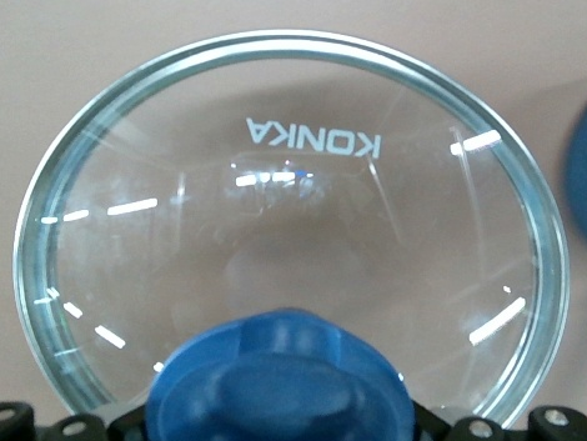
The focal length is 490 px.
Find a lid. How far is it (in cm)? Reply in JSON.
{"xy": [260, 173], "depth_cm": 31.4}
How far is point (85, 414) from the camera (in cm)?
11.4
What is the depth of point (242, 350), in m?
0.131
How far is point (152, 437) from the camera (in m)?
0.111
